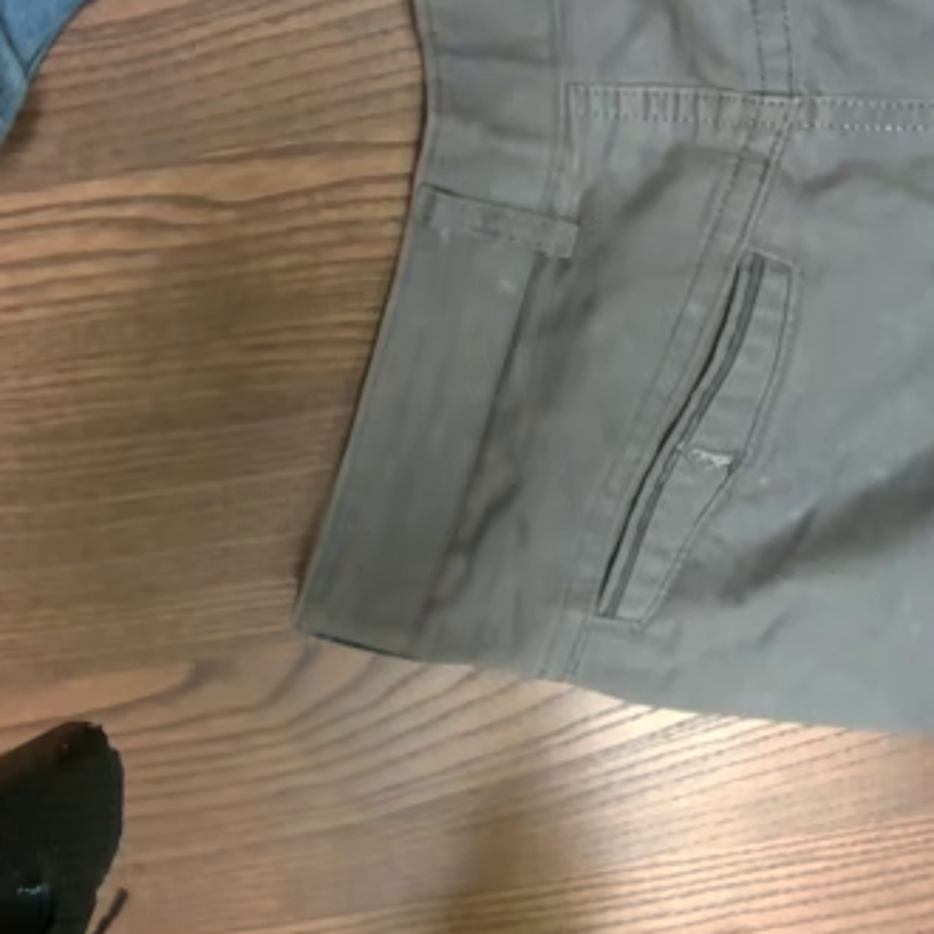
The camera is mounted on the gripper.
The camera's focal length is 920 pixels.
### Please say whether the grey garment at (x=912, y=420) lies to the right of the robot's hand.
A. No B. Yes
B.

### What is the remaining forward travel for the fingers to reach the grey garment at (x=912, y=420)?
A. 21.7 cm B. 12.4 cm
A.

